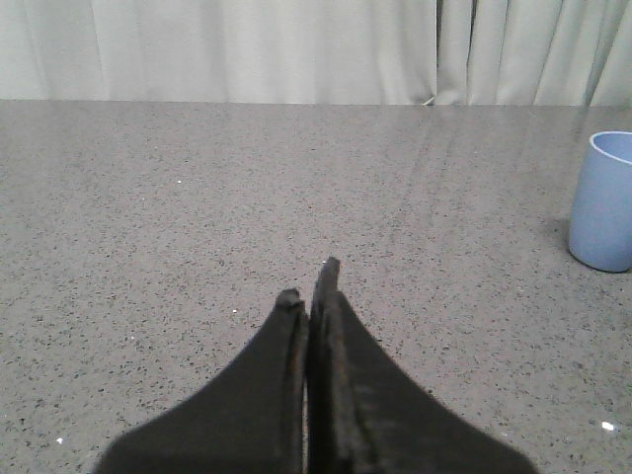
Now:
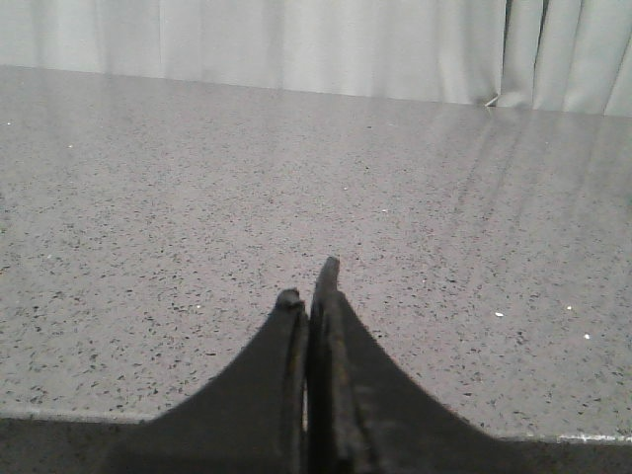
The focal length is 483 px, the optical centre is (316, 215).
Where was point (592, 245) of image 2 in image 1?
[499, 279]
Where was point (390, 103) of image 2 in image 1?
[334, 110]
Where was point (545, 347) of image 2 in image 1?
[448, 400]
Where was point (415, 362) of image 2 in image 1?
hidden
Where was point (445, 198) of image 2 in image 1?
[379, 237]
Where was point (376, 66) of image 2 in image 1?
[318, 74]
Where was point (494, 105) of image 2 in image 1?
[432, 104]
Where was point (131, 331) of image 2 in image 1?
[106, 431]
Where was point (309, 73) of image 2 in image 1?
[254, 84]
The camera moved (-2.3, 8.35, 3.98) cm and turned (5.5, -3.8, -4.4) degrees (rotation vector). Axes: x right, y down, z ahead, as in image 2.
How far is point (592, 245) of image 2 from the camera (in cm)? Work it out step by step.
In image 1: (499, 279)
Lens distortion: small
With the camera's turn undone = (499, 279) rotated by (-5.5, 3.8, 4.4) degrees = (533, 345)
Shift in y = 345 − 245 = 100 px
Pixels from centre = 345 − 215 = 130 px
Depth = (focal length × move down − pixels from centre × move ahead) ÷ shift = (483 × 8.35 − 130 × 3.98) ÷ 100 = (4033.05 − 517.4) ÷ 100 = 3515.65 ÷ 100 = 35.2 cm
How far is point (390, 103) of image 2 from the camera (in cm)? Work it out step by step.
In image 1: (334, 110)
Lens distortion: small
With the camera's turn undone = (334, 110) rotated by (-5.5, 3.8, 4.4) degrees = (372, 160)
Shift in y = 160 − 103 = 57 px
Pixels from centre = 160 − 215 = -55 px
Depth = (focal length × move down − pixels from centre × move ahead) ÷ shift = (483 × 8.35 − (-55) × 3.98) ÷ 57 = (4033.05 − (-218.9)) ÷ 57 = 4251.95 ÷ 57 = 74.6 cm
